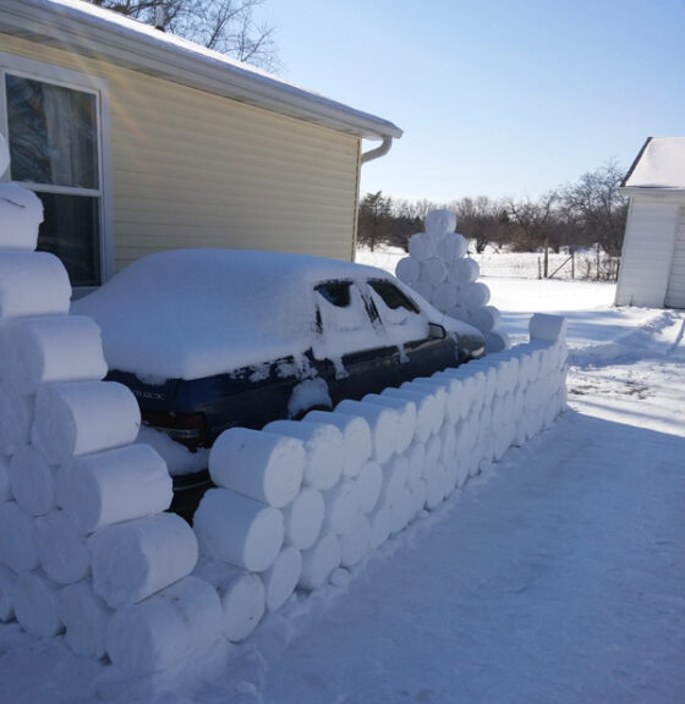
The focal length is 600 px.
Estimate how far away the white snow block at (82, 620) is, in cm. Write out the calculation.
Endpoints: (82, 581), (96, 658)
Actual size: about 30.6 cm
Apparent size = sqrt((96 - 82)^2 + (658 - 581)^2) = 78 px
Distance from the camera = focal length * actual size / apparent size = 600 * 30.6 / 78 = 235.4 cm
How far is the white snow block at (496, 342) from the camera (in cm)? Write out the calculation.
Endpoints: (485, 342), (510, 342)
Actual size: about 29.0 cm
Apparent size = 510 - 485 = 25 px
Distance from the camera = focal length * actual size / apparent size = 600 * 29.0 / 25 = 696.0 cm
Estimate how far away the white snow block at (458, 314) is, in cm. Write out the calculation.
Endpoints: (444, 309), (468, 318)
Actual size: about 30.0 cm
Apparent size = sqrt((468 - 444)^2 + (318 - 309)^2) = 26 px
Distance from the camera = focal length * actual size / apparent size = 600 * 30.0 / 26 = 692.3 cm
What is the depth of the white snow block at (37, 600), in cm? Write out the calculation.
Endpoints: (37, 574), (37, 636)
Actual size: about 25.3 cm
Apparent size = 636 - 574 = 62 px
Distance from the camera = focal length * actual size / apparent size = 600 * 25.3 / 62 = 244.8 cm
